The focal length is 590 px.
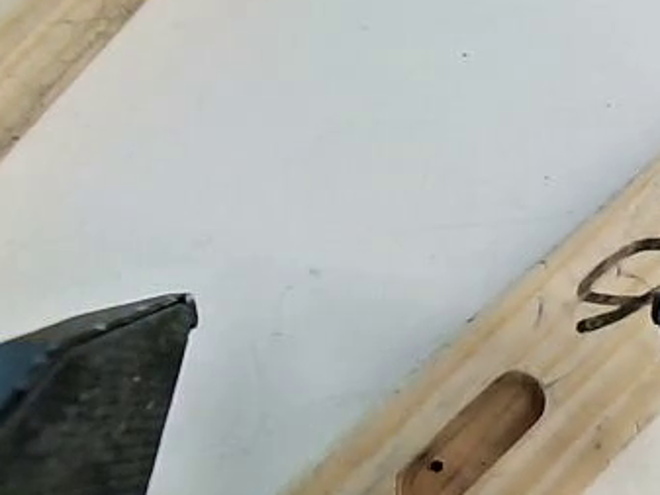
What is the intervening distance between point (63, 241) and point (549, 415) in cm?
12.4

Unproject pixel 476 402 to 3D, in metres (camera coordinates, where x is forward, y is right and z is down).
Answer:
(0.108, 0.028, 0.029)

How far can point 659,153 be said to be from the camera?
137 millimetres

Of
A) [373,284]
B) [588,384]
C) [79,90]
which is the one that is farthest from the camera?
[79,90]

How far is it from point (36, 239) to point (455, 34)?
12.1 centimetres

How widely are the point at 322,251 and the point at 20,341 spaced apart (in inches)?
3.06

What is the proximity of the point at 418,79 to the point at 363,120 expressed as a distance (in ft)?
0.062

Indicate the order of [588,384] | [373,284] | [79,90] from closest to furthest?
[588,384] → [373,284] → [79,90]

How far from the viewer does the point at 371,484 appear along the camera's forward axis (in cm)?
10.5

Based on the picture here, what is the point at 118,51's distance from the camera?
0.187m

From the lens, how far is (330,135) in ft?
0.519

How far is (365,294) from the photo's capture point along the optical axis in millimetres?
136

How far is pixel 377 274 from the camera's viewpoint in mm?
138

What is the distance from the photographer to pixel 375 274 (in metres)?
0.138

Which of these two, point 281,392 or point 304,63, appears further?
point 304,63

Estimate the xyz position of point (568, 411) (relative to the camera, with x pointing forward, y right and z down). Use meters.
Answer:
(0.103, 0.044, 0.030)

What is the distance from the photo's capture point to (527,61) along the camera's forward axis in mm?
155

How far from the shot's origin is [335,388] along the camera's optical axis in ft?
0.421

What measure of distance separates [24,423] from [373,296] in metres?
0.082

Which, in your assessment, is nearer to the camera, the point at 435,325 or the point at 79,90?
the point at 435,325

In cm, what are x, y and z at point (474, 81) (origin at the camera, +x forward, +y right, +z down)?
(15.6, 3.8, -4.4)

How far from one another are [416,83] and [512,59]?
26 millimetres
